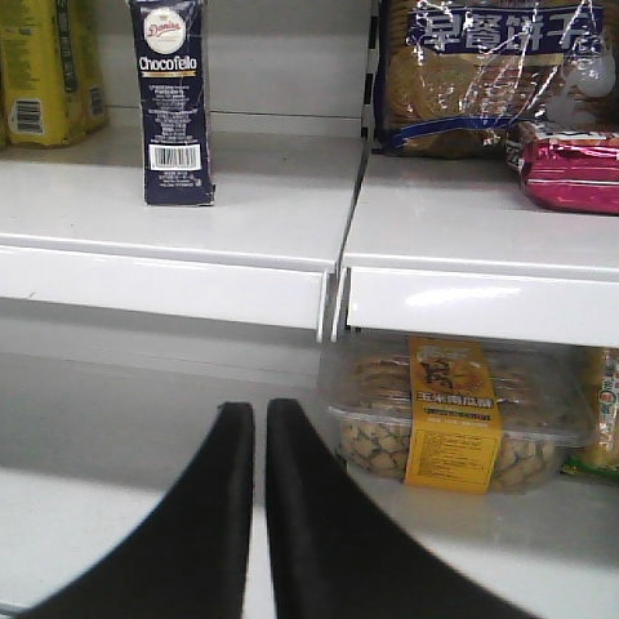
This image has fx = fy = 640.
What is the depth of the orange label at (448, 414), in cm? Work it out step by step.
Actual size ≈ 7.3 cm
Opposite edges: (413, 413), (501, 417)
Size in pixels = √((501 − 413)² + (417 − 413)²) = 88 px
Distance = focal length × actual size ÷ size in pixels = 640 × 7.3 ÷ 88 = 53.1 cm
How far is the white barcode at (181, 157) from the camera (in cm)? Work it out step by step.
Actual size ≈ 3.0 cm
Opposite edges: (150, 157), (199, 157)
Size in pixels = 199 − 150 = 49 px
Distance = focal length × actual size ÷ size in pixels = 640 × 3.0 ÷ 49 = 39.2 cm
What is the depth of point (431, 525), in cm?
55.3
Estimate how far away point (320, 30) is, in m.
0.595
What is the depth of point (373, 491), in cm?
59.1
